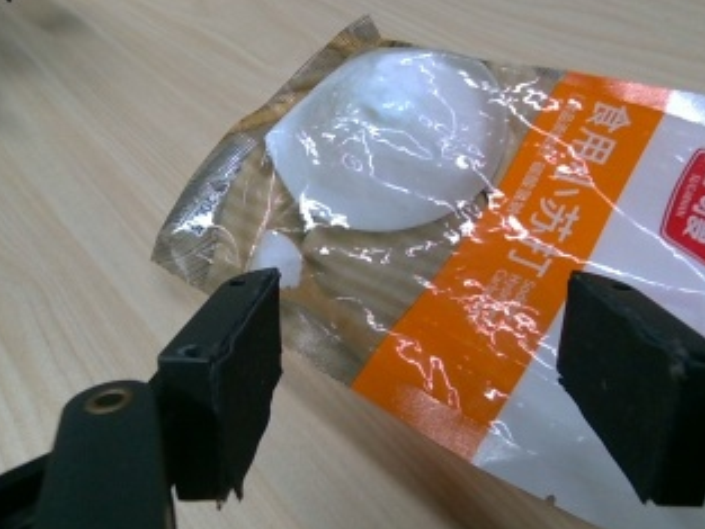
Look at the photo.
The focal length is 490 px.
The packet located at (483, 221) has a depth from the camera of 15.6 centimetres.
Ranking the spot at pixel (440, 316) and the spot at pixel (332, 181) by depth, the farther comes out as the spot at pixel (332, 181).
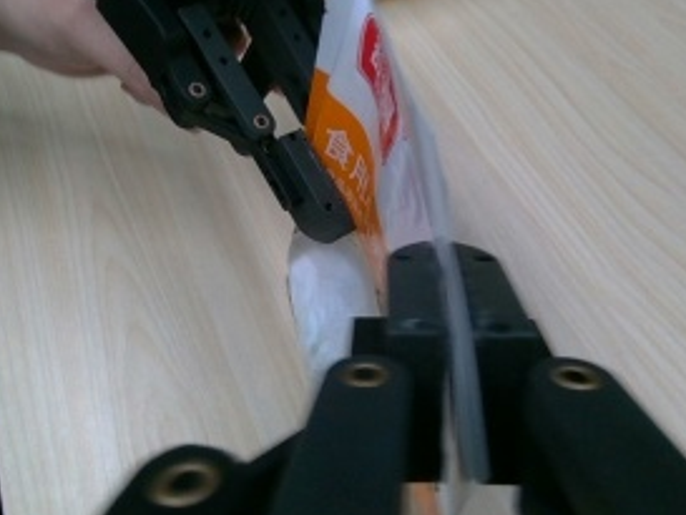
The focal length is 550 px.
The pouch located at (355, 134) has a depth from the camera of 16.4 centimetres.
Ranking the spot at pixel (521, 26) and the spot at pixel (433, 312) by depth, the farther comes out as the spot at pixel (521, 26).
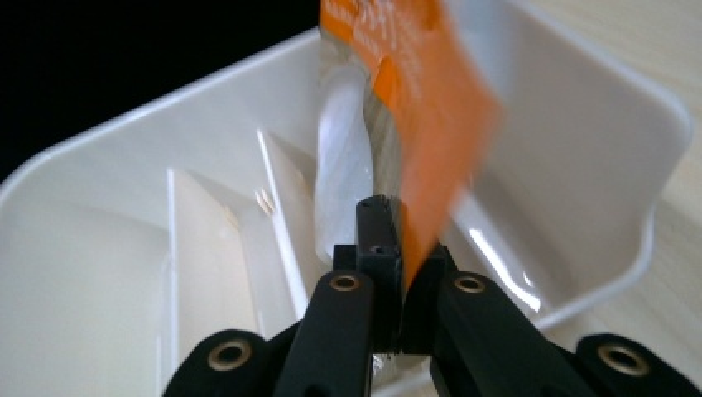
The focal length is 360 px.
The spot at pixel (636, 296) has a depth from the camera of 15.3 centimetres.
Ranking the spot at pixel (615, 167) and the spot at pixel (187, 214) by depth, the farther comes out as the spot at pixel (187, 214).
